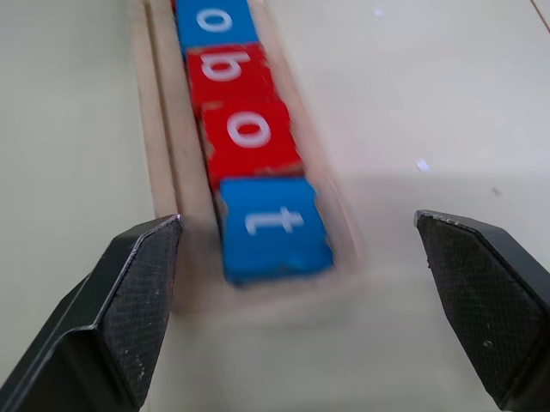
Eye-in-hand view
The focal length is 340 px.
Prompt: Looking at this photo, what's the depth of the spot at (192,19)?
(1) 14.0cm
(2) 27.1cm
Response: (1)

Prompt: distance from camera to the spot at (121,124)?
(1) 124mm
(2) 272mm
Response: (1)

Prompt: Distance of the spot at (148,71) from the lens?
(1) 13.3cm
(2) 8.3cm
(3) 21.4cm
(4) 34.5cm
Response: (1)

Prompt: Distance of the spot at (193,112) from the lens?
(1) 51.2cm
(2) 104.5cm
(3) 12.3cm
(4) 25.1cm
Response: (3)

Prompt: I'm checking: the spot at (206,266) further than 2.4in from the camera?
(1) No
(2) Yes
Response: (2)

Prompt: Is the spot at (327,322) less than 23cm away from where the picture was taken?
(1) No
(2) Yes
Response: (2)

